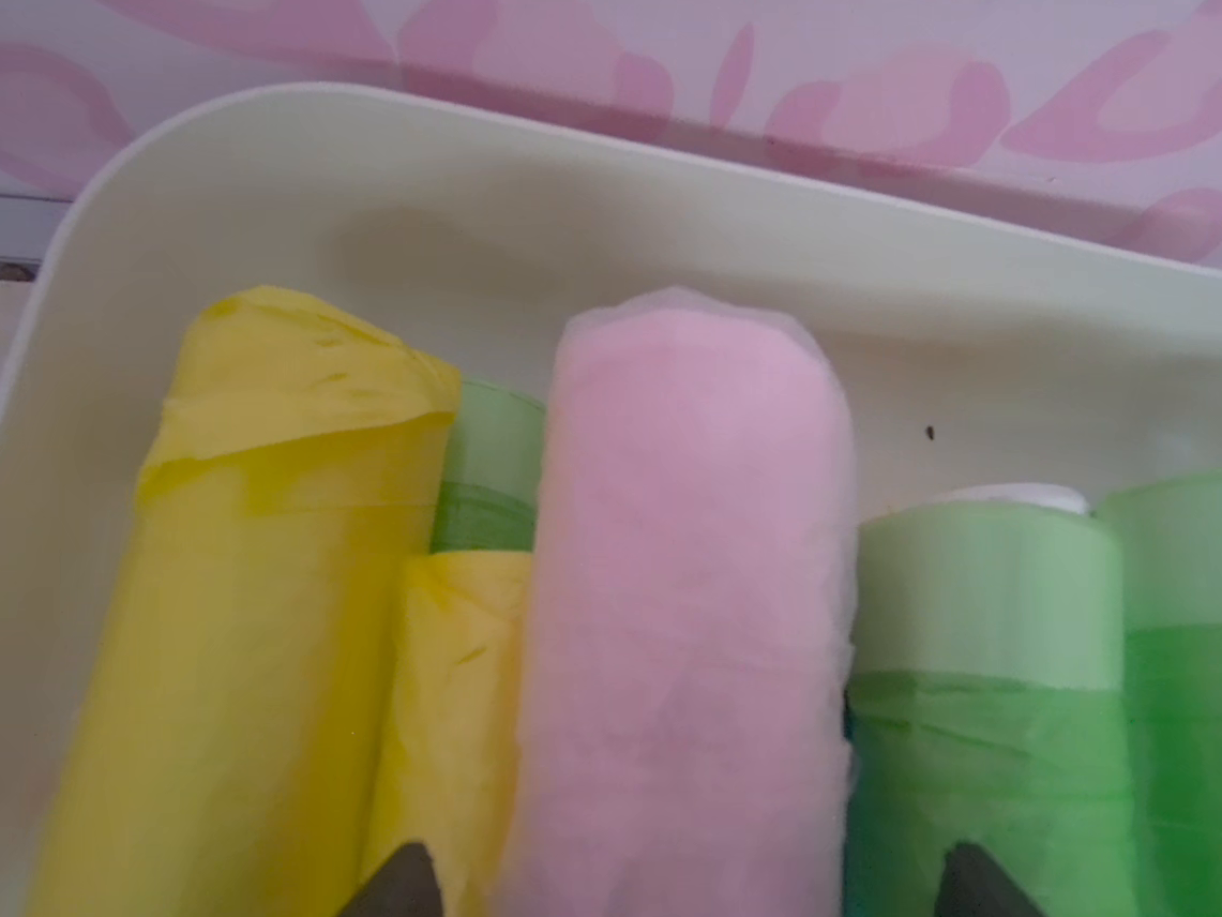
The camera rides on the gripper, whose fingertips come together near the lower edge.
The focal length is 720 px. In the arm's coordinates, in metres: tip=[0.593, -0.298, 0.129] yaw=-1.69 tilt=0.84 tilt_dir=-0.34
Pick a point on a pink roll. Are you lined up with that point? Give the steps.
Pink roll: at (679, 826)
Where the gripper would land if lowered straight down: (689, 880)
Gap right in the image ≈ -0.003 m
Gap up in the image ≈ 0.007 m
Image right, in the arm's axes = (cos(yaw), sin(yaw)) = (cos(-1.69), sin(-1.69)) = (-0.119, -0.993)
Image up, in the arm's axes = (-sin(yaw), cos(yaw)) = (0.993, -0.119)
Move = gap right · image right + gap up · image up = -0.003 · (-0.119, -0.993) + 0.007 · (0.993, -0.119) = (0.007, 0.002) m
Target = tip + move = (0.593, -0.298) + (0.007, 0.002) = (0.600, -0.296) m
Length of the move = √(0.007² + 0.002²) = 0.007 m
Lined up (within 0.02 m)? 0.007 < 0.02, so yes
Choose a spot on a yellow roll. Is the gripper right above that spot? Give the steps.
Yellow roll: at (200, 853)
Where the gripper would land if lowered straight down: (689, 880)
Gap right in the image ≈ -0.067 m
Gap up in the image ≈ 0.002 m
Image right, in the arm's axes = (cos(yaw), sin(yaw)) = (cos(-1.69), sin(-1.69)) = (-0.119, -0.993)
Image up, in the arm's axes = (-sin(yaw), cos(yaw)) = (0.993, -0.119)
Move = gap right · image right + gap up · image up = -0.067 · (-0.119, -0.993) + 0.002 · (0.993, -0.119) = (0.010, 0.066) m
Target = tip + move = (0.593, -0.298) + (0.010, 0.066) = (0.603, -0.232) m
Length of the move = √(0.010² + 0.066²) = 0.067 m
Lined up (within 0.02 m)? 0.067 ≥ 0.02, so no
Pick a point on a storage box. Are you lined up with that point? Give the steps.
Storage box: at (1036, 357)
Where the gripper would land if lowered straight down: (689, 880)
Gap right in the image ≈ 0.132 m
Gap up in the image ≈ 0.126 m
Image right, in the arm's axes = (cos(yaw), sin(yaw)) = (cos(-1.69), sin(-1.69)) = (-0.119, -0.993)
Image up, in the arm's axes = (-sin(yaw), cos(yaw)) = (0.993, -0.119)
Move = gap right · image right + gap up · image up = 0.132 · (-0.119, -0.993) + 0.126 · (0.993, -0.119) = (0.109, -0.146) m
Target = tip + move = (0.593, -0.298) + (0.109, -0.146) = (0.702, -0.444) m
Length of the move = √(0.109² + (-0.146)²) = 0.182 m
Lined up (within 0.02 m)? 0.182 ≥ 0.02, so no
